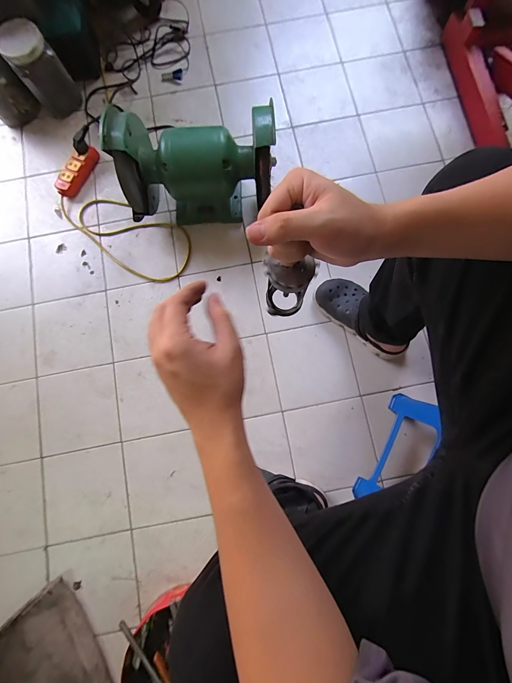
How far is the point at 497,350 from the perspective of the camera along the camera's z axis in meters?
0.34

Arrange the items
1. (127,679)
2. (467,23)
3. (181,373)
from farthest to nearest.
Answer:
(467,23) → (127,679) → (181,373)

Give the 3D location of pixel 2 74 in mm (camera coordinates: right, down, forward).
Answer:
(-673, -709, 801)

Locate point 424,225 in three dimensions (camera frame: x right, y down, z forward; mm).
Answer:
(135, -93, 241)

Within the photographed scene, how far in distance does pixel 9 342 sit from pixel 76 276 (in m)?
0.24

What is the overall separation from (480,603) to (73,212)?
43.70 inches

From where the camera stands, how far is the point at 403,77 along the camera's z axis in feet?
3.00

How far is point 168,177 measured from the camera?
678 millimetres

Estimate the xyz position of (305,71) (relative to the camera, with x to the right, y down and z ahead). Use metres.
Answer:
(0.150, -0.826, 0.924)

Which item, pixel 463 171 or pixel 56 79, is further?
pixel 56 79

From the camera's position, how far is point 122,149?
62.4cm

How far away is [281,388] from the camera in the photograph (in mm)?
748

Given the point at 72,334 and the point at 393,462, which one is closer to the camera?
the point at 393,462

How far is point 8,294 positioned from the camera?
81.8 centimetres

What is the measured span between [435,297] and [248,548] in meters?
0.34

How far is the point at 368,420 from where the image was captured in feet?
2.40

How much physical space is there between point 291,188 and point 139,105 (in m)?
1.00

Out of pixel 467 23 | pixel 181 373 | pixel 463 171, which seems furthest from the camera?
pixel 467 23

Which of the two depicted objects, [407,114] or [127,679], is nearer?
[127,679]

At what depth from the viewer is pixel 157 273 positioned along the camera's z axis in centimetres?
81.5

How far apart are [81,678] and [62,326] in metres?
0.79

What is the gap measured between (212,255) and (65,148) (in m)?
0.56

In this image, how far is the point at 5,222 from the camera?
857mm
